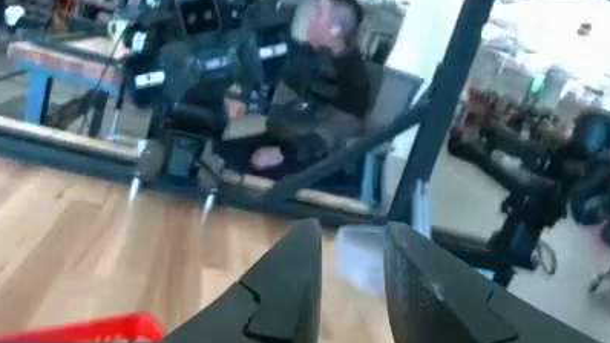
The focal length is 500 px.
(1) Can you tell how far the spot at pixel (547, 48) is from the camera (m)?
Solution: Close to 3.759 m.
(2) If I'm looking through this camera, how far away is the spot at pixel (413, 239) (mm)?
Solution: The depth is 99 mm.
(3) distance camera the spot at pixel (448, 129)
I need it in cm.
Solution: 74.1 cm.
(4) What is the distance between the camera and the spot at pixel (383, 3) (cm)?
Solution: It's about 378.1 cm away.
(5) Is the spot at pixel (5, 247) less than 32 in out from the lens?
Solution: Yes.
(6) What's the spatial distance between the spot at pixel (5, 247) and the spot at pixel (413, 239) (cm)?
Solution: 46.9 cm or so.
